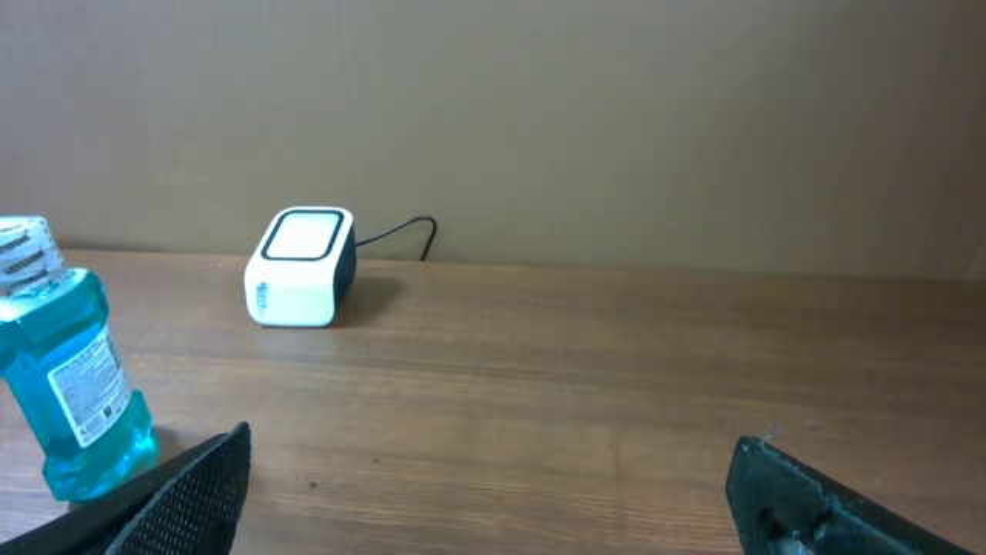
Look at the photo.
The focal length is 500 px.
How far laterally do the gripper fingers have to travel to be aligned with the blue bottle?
Looks like 23.9 centimeters left.
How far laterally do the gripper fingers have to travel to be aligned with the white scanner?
Looks like 18.4 centimeters left.
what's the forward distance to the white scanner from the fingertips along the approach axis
37.0 centimeters more.
